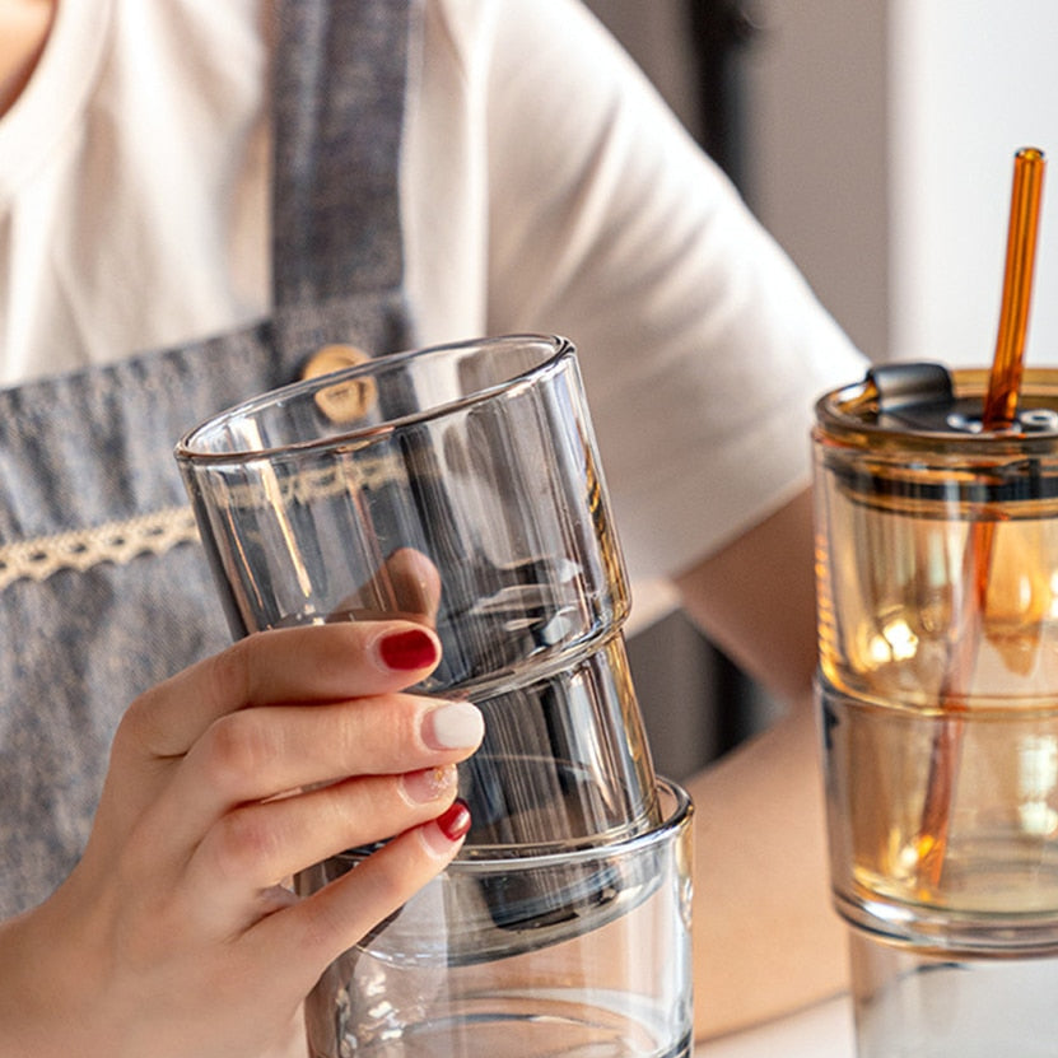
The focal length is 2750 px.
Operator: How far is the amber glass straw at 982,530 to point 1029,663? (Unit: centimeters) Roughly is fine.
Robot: 3
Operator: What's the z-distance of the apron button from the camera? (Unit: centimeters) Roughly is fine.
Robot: 59
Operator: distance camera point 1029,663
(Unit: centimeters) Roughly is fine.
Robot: 62
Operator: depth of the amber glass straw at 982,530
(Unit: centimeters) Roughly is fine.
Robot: 61
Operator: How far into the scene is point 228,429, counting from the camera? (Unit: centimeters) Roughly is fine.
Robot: 57
